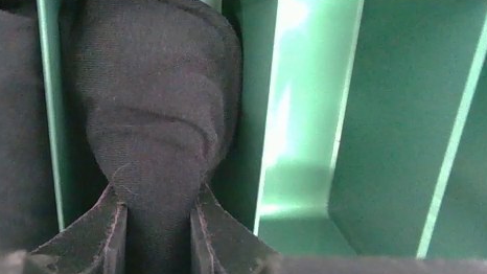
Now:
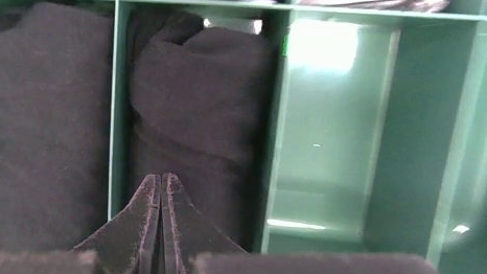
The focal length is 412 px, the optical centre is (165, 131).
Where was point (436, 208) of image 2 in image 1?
[427, 203]
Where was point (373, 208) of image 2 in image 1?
[341, 184]
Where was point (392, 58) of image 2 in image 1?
[358, 22]
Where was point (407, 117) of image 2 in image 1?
[382, 94]
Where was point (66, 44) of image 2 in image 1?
out of view
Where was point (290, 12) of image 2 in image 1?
out of view
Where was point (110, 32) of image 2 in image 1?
[35, 37]
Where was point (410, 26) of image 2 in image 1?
out of view
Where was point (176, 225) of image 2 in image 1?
on the gripper
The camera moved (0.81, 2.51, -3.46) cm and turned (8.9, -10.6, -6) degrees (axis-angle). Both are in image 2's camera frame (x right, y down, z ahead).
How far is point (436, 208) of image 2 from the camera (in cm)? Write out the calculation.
Same point in image 1: (427, 203)
Lens distortion: small
Without the rotation = (427, 203) rotated by (-8.9, 10.6, 6) degrees = (553, 327)
Shift in y = 327 - 208 = 119 px
Pixels from centre = 327 - 131 = 196 px
Depth = (focal length * move down - pixels from centre * move ahead) / shift = (412 * 2.51 - 196 * (-3.46)) / 119 = (1034.12 - (-678.16)) / 119 = 1712.28 / 119 = 14.4 cm
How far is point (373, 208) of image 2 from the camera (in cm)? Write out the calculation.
Same point in image 1: (341, 184)
Lens distortion: small
Without the rotation = (341, 184) rotated by (-8.9, 10.6, 6) degrees = (438, 286)
Shift in y = 286 - 208 = 78 px
Pixels from centre = 286 - 131 = 155 px
Depth = (focal length * move down - pixels from centre * move ahead) / shift = (412 * 2.51 - 155 * (-3.46)) / 78 = (1034.12 - (-536.3)) / 78 = 1570.42 / 78 = 20.1 cm
